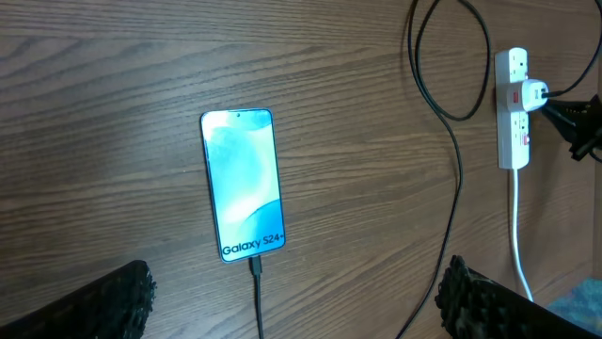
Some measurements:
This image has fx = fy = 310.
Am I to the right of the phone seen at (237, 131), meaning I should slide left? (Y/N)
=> Y
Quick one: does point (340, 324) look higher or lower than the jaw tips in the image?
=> Lower.
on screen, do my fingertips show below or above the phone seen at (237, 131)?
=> Below.
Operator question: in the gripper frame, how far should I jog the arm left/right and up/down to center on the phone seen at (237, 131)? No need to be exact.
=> Left 7 centimetres / down 3 centimetres.
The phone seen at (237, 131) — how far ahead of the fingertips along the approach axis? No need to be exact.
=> Approximately 23 centimetres.
